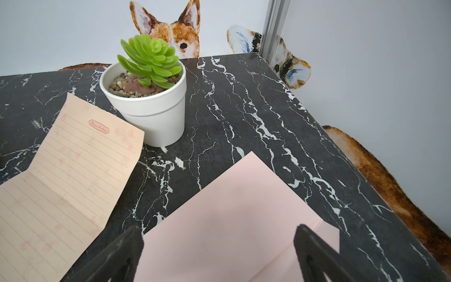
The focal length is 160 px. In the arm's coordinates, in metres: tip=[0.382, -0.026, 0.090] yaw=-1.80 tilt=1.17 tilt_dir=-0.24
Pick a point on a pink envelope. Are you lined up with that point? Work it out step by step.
Pink envelope: at (224, 238)
Going straight down, the gripper lands at: (217, 253)
Offset right in the image ≈ 0.007 m
Offset up in the image ≈ 0.012 m
Image right, in the arm's axes = (cos(yaw), sin(yaw)) = (cos(-1.80), sin(-1.80)) = (-0.227, -0.974)
Image up, in the arm's axes = (-sin(yaw), cos(yaw)) = (0.974, -0.227)
Move = offset right * image right + offset up * image up = 0.007 * (-0.227, -0.974) + 0.012 * (0.974, -0.227) = (0.010, -0.010) m
Goal = tip + move = (0.382, -0.026) + (0.010, -0.010) = (0.392, -0.036) m
Length of the move = sqrt(0.010^2 + (-0.010)^2) = 0.014 m
Lined up (within 0.02 m)? 0.014 < 0.02, so yes
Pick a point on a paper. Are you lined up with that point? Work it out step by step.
Paper: at (58, 200)
Going straight down, the gripper lands at: (217, 253)
Offset right in the image ≈ -0.176 m
Offset up in the image ≈ 0.042 m
Image right, in the arm's axes = (cos(yaw), sin(yaw)) = (cos(-1.80), sin(-1.80)) = (-0.227, -0.974)
Image up, in the arm's axes = (-sin(yaw), cos(yaw)) = (0.974, -0.227)
Move = offset right * image right + offset up * image up = -0.176 * (-0.227, -0.974) + 0.042 * (0.974, -0.227) = (0.081, 0.162) m
Goal = tip + move = (0.382, -0.026) + (0.081, 0.162) = (0.463, 0.136) m
Length of the move = sqrt(0.081^2 + 0.162^2) = 0.181 m
Lined up (within 0.02 m)? 0.181 >= 0.02, so no
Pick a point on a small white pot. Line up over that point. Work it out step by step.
Small white pot: at (155, 113)
Going straight down, the gripper lands at: (217, 253)
Offset right in the image ≈ -0.069 m
Offset up in the image ≈ 0.107 m
Image right, in the arm's axes = (cos(yaw), sin(yaw)) = (cos(-1.80), sin(-1.80)) = (-0.227, -0.974)
Image up, in the arm's axes = (-sin(yaw), cos(yaw)) = (0.974, -0.227)
Move = offset right * image right + offset up * image up = -0.069 * (-0.227, -0.974) + 0.107 * (0.974, -0.227) = (0.120, 0.043) m
Goal = tip + move = (0.382, -0.026) + (0.120, 0.043) = (0.502, 0.017) m
Length of the move = sqrt(0.120^2 + 0.043^2) = 0.127 m
Lined up to begin with (within 0.02 m)? 0.127 >= 0.02, so no
